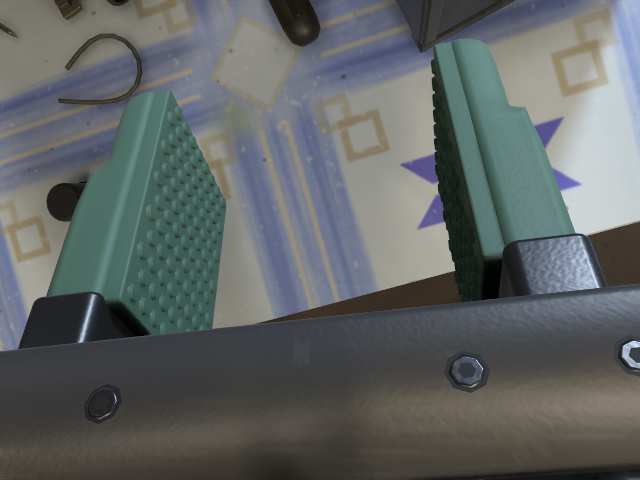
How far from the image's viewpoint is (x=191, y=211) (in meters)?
0.119

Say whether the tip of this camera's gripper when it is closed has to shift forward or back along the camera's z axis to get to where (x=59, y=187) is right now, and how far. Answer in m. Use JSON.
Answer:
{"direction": "forward", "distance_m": 0.175}

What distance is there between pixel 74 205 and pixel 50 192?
0.051ft

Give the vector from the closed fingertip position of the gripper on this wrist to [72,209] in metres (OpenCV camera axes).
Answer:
(-0.132, 0.008, 0.175)

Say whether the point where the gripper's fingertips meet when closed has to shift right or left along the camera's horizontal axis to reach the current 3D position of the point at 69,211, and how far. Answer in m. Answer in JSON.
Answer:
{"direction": "left", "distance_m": 0.134}

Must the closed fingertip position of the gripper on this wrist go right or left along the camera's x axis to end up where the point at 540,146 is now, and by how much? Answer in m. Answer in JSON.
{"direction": "right", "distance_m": 0.036}

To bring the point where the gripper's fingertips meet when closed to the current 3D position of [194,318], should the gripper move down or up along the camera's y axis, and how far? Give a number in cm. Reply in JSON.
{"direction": "down", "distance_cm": 4.0}

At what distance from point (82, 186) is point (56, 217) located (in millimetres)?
22

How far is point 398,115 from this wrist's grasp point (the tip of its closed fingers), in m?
0.185

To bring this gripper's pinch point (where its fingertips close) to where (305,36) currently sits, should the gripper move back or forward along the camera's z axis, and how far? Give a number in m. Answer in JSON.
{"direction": "forward", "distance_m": 0.163}

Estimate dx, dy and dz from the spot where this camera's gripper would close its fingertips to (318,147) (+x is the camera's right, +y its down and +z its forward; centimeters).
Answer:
(0.0, -2.7, 18.1)

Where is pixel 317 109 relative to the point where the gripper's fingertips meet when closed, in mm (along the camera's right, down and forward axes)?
(0, -47, 180)

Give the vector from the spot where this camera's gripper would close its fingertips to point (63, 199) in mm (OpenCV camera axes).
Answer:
(-137, 2, 175)

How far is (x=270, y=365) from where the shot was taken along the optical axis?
0.067 metres

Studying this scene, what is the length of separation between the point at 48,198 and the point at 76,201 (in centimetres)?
1.6

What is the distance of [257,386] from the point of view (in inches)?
2.59

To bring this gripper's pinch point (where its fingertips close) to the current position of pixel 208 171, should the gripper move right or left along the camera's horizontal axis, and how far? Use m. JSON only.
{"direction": "left", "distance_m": 0.025}

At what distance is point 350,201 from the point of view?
310 mm

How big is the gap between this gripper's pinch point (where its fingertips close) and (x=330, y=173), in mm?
182

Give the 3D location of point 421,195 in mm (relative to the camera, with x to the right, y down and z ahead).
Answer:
(55, -24, 303)
